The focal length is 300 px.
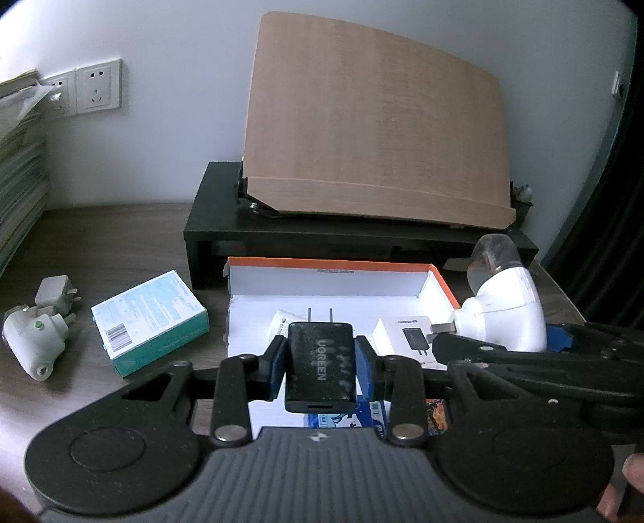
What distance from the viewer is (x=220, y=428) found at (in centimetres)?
6.2

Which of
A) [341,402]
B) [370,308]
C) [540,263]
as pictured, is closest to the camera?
[341,402]

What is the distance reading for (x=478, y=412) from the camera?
62mm

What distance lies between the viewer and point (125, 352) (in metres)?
0.200

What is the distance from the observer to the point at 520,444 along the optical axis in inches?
1.86

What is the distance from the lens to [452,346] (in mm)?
154

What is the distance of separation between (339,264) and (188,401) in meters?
0.240

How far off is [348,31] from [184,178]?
32.9 cm

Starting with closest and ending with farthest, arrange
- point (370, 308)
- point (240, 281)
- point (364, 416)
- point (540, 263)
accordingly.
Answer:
point (364, 416) → point (240, 281) → point (370, 308) → point (540, 263)

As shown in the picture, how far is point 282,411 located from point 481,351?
0.161 m

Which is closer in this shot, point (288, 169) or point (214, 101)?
point (288, 169)

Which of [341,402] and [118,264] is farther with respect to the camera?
[118,264]

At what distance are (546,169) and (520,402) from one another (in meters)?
0.750

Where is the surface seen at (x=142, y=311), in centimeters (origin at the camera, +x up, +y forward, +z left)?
(-3.3, 23.4, 16.1)

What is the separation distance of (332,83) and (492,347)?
32.2 centimetres

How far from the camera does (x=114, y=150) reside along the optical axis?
1.198 ft

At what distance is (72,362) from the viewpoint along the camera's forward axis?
0.664 ft

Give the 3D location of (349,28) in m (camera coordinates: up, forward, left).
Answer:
(0.324, 0.295, -0.037)

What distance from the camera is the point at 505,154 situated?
0.378 meters

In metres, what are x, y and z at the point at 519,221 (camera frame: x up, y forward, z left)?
(0.109, 0.515, -0.408)

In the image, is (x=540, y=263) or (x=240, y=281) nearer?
(x=240, y=281)

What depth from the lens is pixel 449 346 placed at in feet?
0.514

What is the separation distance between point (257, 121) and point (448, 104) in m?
0.263
